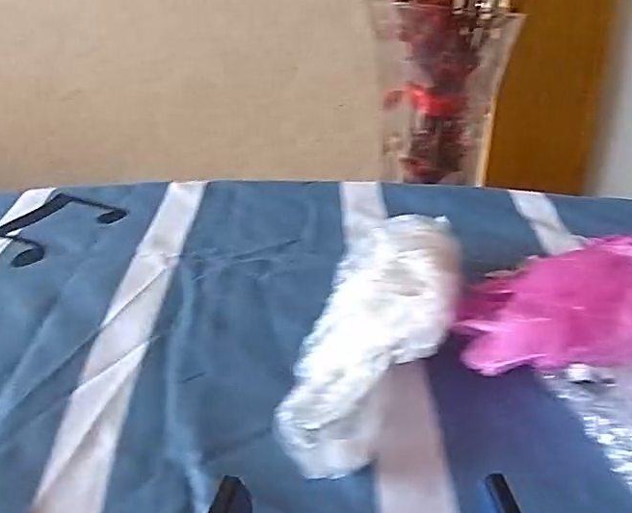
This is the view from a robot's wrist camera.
Prompt: Can you tell me whether the point at (0, 242) or the point at (31, 110) is closer to the camera? Tell me briefly.
Response: the point at (0, 242)

Prompt: Range to the point at (440, 315)? Tell me briefly.
Response: Somewhere near 22.7 centimeters.

Prompt: What depth would a depth sensor at the camera report for the point at (330, 3)? Answer in a sentence.
Response: The camera is 74.2 centimeters from the point at (330, 3).

